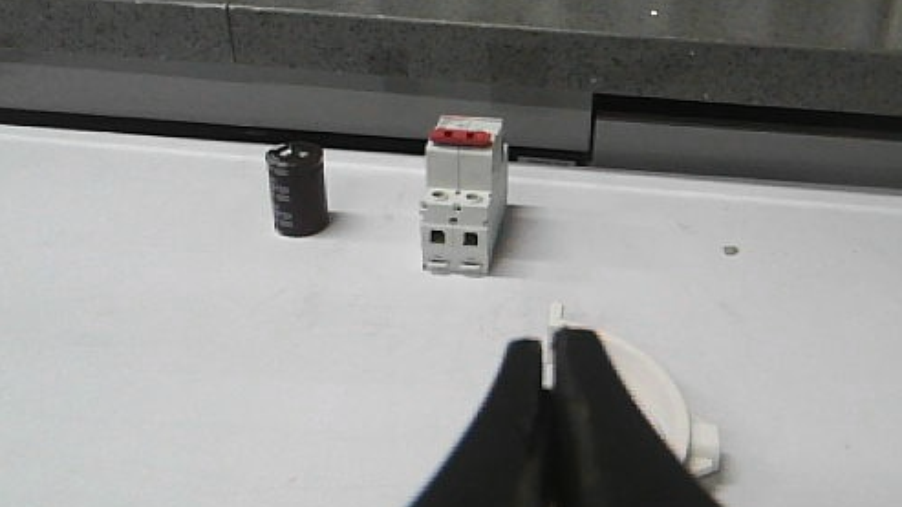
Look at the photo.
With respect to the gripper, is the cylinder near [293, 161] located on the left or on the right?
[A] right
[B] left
B
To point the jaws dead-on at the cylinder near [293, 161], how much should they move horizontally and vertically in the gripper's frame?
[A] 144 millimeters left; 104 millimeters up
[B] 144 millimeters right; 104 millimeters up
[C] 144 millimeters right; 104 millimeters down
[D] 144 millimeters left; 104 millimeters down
D
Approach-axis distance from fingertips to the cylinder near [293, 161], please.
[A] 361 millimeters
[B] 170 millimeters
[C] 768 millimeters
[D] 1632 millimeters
A
